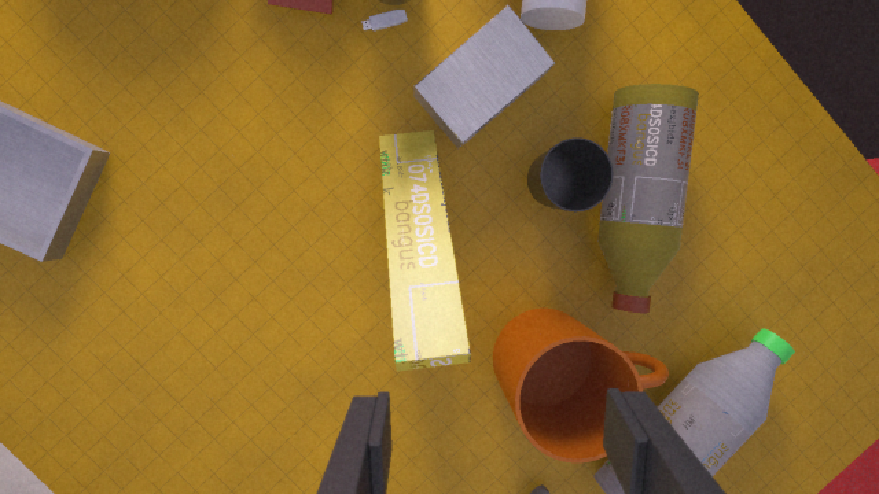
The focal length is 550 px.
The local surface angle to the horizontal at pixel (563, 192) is 0°.
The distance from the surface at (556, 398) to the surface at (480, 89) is 10.8 inches.
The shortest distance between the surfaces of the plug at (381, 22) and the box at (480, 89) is 2.0 inches.
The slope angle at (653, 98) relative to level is 26°.
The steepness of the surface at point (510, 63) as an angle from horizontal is 0°.
